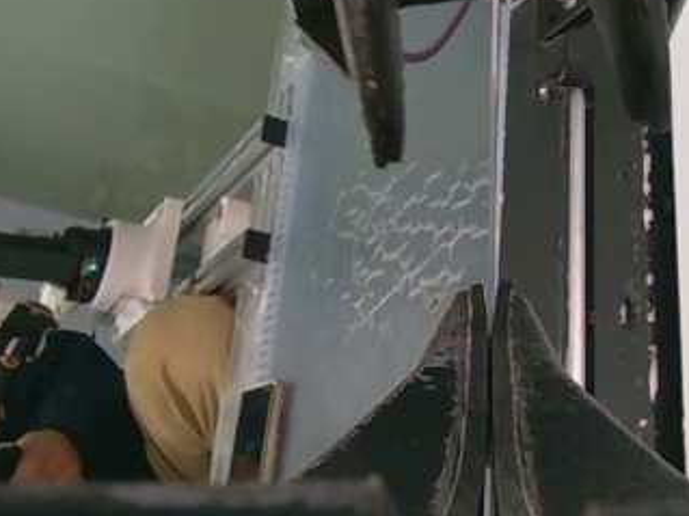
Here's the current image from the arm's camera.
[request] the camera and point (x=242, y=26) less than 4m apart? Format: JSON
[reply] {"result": true}
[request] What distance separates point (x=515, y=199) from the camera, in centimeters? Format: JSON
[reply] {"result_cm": 52}
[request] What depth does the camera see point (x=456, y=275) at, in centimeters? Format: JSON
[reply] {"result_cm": 56}
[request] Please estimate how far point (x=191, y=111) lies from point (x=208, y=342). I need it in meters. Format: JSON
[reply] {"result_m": 1.06}
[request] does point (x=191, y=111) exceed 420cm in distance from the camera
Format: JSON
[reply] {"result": false}
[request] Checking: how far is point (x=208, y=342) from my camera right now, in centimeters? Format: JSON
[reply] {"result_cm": 93}
